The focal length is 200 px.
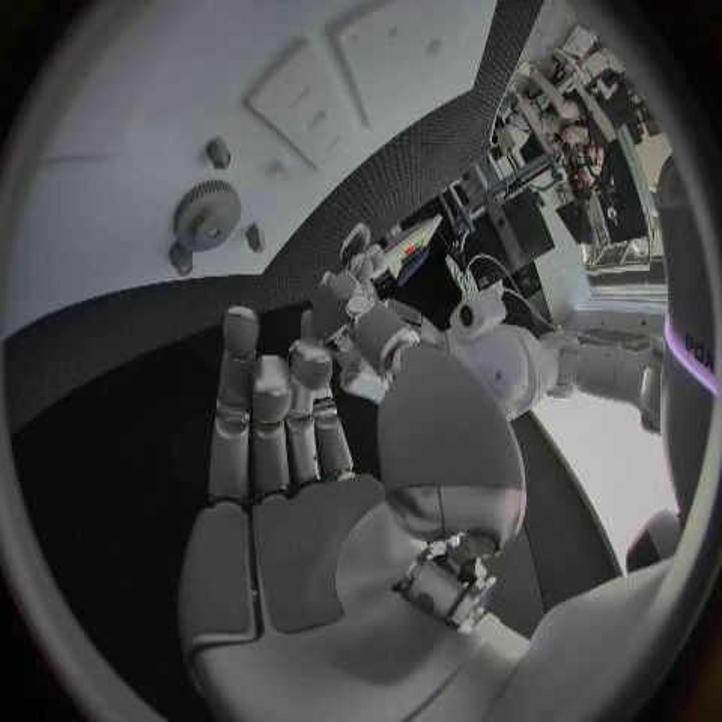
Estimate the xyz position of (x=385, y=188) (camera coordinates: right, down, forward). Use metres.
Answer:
(0.055, -0.245, 0.311)

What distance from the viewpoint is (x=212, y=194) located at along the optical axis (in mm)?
111

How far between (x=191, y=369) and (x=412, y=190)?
1.759 feet

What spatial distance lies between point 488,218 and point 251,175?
118.4 centimetres

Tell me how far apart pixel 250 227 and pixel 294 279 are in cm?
23.6

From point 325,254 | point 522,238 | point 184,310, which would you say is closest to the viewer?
point 184,310

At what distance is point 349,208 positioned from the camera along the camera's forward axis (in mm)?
307

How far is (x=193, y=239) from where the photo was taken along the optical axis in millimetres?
126

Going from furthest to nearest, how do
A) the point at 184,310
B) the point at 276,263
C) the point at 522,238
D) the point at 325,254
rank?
the point at 522,238, the point at 325,254, the point at 276,263, the point at 184,310

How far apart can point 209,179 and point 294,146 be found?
0.243 ft

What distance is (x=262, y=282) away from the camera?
33.0 centimetres

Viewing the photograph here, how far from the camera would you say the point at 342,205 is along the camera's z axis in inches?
11.20

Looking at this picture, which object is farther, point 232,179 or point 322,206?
point 322,206

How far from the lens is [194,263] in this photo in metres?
0.166

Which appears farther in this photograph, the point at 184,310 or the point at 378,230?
the point at 378,230

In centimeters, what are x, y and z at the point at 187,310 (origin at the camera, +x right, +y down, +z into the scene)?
(-23.3, -5.6, 22.2)

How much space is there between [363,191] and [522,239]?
1.028 m

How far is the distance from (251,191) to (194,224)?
0.059 m

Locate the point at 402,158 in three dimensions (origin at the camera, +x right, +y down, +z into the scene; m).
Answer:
(0.072, -0.248, 0.248)

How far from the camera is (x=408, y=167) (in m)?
0.281

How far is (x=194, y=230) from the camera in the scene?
121 mm

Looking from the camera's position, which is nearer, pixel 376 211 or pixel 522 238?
pixel 376 211

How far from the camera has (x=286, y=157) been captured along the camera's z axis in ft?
0.461
